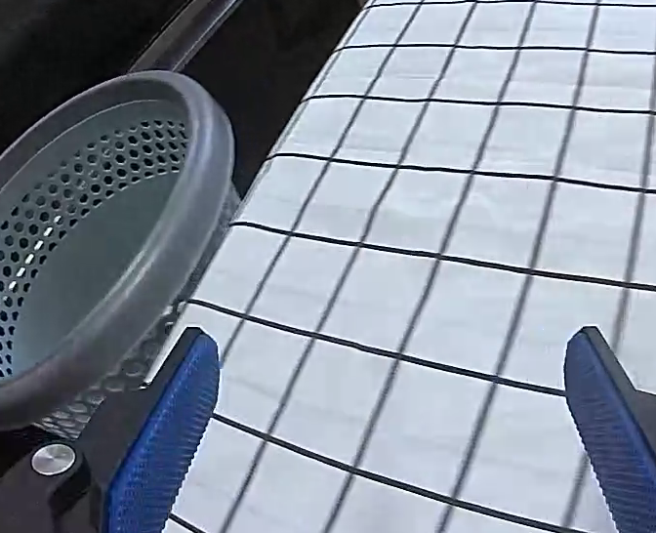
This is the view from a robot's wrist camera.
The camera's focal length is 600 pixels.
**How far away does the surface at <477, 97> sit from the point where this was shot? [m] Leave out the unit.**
0.292

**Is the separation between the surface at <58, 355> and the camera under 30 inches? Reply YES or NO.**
YES.

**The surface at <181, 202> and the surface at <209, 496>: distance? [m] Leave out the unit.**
0.142

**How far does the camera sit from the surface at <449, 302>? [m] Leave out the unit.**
0.233

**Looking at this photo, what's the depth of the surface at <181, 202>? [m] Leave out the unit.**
0.291

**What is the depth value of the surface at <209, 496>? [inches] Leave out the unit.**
8.8

